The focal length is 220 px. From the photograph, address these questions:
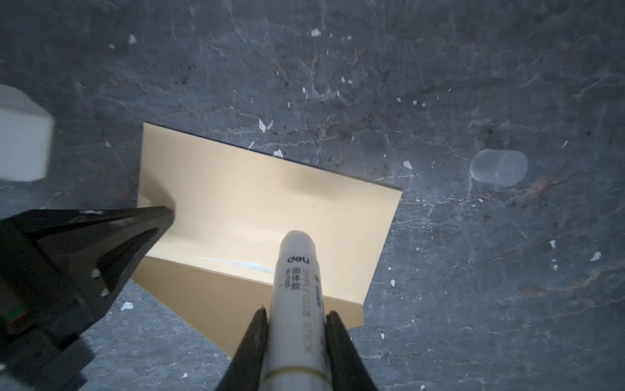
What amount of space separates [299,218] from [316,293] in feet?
0.32

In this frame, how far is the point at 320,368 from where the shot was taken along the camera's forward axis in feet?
0.23

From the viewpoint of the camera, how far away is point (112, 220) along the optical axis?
146mm

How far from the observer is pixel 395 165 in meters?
0.19

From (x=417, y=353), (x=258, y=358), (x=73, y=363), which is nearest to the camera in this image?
(x=258, y=358)

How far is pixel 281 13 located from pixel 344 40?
1.98 inches

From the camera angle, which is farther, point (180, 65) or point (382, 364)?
point (382, 364)

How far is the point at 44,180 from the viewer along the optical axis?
18.5 centimetres

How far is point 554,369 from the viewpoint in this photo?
23.4cm

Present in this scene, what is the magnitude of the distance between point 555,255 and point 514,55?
0.18 meters

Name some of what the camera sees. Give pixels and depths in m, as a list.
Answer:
- white glue stick [297, 270]: 0.108 m

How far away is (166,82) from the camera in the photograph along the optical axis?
0.560ft

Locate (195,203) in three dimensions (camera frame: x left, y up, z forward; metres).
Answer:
(0.089, -0.006, 0.189)

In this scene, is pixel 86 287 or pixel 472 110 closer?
pixel 86 287

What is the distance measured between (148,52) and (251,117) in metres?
0.09

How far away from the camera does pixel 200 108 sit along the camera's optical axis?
6.87 inches

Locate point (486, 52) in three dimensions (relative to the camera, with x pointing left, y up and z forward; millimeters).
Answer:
(-147, 104, 170)

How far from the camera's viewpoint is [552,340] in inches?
8.93
